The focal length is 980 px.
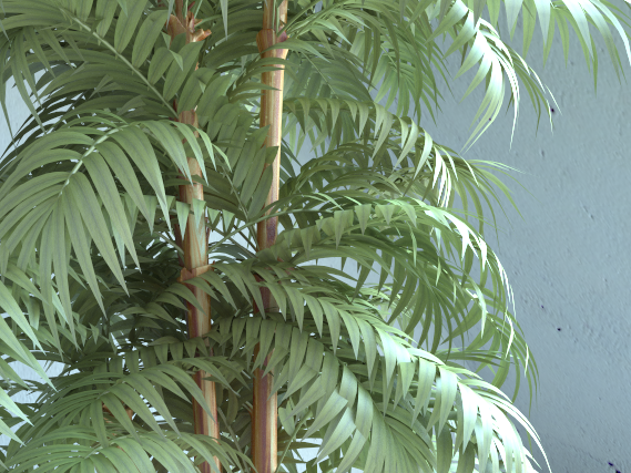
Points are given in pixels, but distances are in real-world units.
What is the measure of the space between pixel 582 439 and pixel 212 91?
1898mm

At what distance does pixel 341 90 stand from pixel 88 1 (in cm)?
57

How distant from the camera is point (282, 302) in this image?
942 mm

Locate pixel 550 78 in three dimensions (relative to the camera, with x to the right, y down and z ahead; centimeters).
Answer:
(44, -30, 188)

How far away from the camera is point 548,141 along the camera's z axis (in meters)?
1.99

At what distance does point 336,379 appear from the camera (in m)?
0.90

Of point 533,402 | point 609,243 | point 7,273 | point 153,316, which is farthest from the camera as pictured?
point 533,402

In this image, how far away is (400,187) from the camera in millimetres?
1241

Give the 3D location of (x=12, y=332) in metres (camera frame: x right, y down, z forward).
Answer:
(-0.22, 0.07, 0.72)

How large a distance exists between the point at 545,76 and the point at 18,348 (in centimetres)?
140

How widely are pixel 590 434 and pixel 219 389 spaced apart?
1729 millimetres

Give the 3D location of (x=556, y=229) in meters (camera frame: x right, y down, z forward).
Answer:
(0.52, -0.01, 2.14)

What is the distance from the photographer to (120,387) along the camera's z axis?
34.2 inches

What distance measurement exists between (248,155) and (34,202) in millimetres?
302

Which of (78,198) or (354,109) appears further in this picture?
(354,109)

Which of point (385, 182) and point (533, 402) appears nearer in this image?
point (385, 182)

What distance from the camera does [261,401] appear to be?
1062 millimetres

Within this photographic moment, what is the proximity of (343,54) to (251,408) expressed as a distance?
1.48 feet

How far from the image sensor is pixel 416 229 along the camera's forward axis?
1050 millimetres

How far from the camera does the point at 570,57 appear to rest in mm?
1823

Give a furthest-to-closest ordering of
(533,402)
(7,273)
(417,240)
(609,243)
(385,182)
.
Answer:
1. (533,402)
2. (609,243)
3. (385,182)
4. (417,240)
5. (7,273)

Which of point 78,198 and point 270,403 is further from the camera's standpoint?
point 270,403

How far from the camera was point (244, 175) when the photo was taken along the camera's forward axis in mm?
1064
